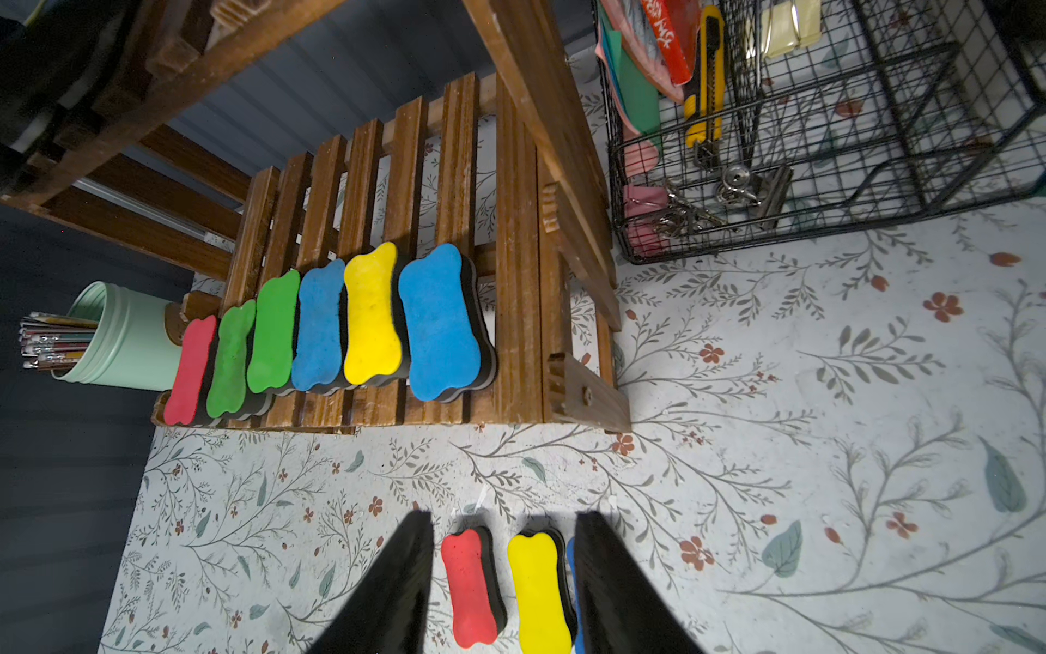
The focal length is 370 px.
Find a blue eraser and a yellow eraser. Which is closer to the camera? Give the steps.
Blue eraser: pixel (317, 350), depth ≈ 21.0 cm
Yellow eraser: pixel (535, 559), depth ≈ 26.9 cm
Depths: 21.0 < 26.9
Closer: blue eraser
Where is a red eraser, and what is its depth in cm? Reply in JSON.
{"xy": [180, 412], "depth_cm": 25.1}
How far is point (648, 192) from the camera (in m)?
0.302
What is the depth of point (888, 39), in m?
0.281
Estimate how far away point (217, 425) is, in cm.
26.3
